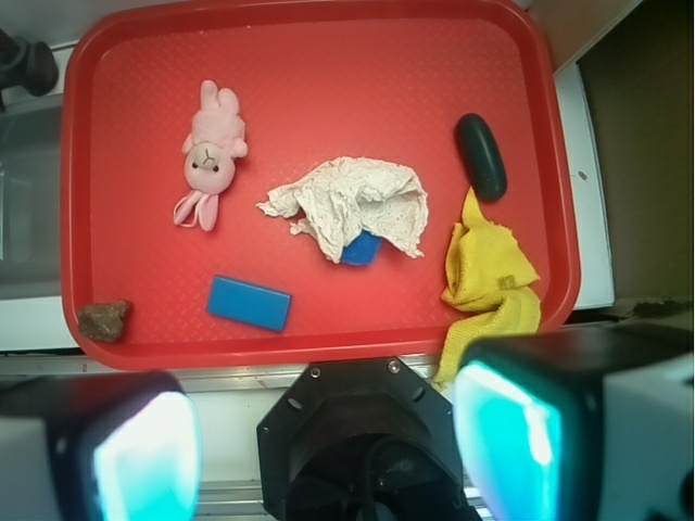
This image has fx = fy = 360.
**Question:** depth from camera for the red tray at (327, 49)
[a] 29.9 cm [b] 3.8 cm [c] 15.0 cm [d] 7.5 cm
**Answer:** a

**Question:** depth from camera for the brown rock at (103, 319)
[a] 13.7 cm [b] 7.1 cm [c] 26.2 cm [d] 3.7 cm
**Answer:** c

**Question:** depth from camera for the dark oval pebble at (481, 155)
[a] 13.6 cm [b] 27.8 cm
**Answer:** b

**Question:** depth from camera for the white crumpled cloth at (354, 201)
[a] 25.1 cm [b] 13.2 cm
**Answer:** a

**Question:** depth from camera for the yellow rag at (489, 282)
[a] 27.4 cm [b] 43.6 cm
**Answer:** a

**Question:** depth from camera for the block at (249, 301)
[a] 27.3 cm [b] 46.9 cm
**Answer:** a

